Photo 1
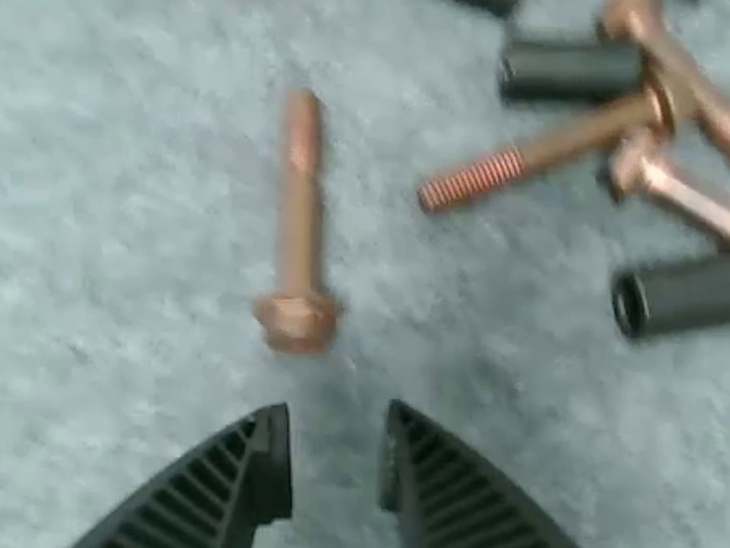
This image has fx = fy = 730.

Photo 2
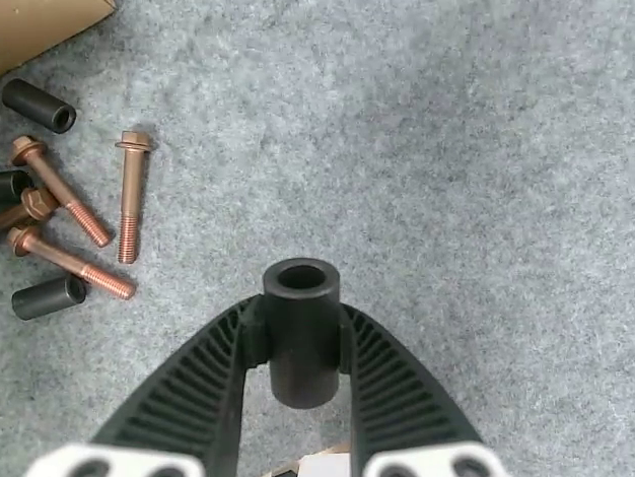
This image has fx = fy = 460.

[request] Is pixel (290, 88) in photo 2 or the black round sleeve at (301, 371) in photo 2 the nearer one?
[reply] black round sleeve at (301, 371) in photo 2
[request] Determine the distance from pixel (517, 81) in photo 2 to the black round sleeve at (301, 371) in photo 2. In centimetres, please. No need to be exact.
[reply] 22
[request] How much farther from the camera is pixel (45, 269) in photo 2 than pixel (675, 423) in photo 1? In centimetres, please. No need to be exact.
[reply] 10
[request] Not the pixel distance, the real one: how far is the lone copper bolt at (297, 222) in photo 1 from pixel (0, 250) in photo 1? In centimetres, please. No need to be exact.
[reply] 8
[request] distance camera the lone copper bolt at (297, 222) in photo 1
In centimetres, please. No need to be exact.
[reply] 19
